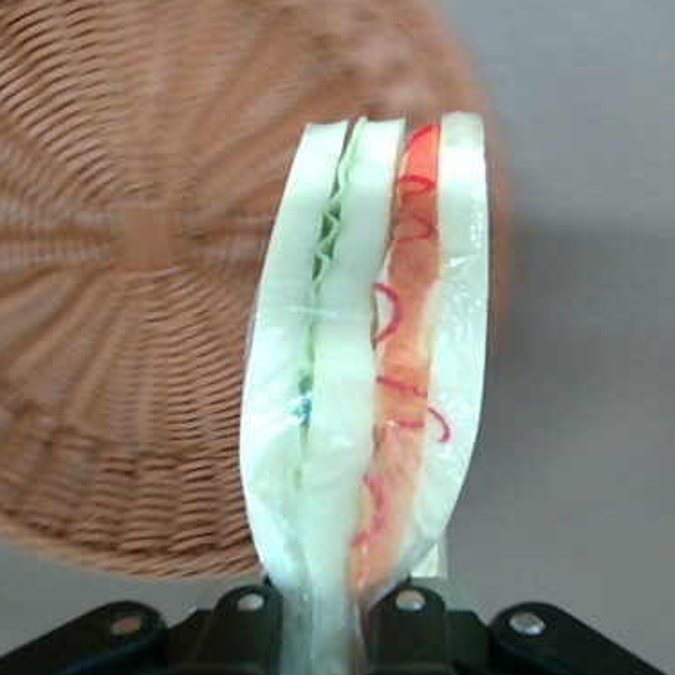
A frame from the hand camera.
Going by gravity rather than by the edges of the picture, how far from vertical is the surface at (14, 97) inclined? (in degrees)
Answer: 89
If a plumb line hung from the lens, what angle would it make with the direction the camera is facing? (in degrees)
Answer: 20
